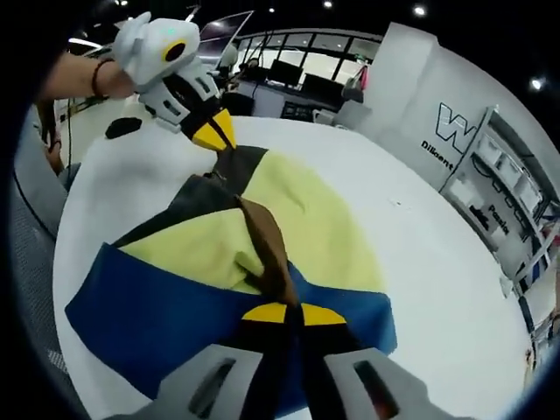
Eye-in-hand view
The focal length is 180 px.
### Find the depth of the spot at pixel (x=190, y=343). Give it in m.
0.075

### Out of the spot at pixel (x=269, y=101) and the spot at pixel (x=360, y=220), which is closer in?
spot at pixel (x=360, y=220)

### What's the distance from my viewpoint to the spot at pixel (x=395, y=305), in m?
0.167

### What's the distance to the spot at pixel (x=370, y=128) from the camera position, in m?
2.059

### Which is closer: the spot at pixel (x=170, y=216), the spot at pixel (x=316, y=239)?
spot at pixel (x=170, y=216)

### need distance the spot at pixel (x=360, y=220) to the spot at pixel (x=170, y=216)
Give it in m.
0.244

